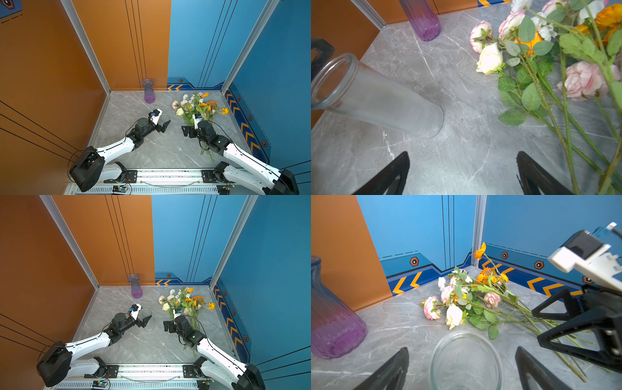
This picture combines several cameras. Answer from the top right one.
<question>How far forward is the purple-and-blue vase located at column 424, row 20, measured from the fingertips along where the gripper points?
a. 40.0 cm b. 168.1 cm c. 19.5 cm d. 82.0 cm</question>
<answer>a.</answer>
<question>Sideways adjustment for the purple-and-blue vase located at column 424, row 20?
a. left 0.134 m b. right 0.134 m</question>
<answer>a.</answer>
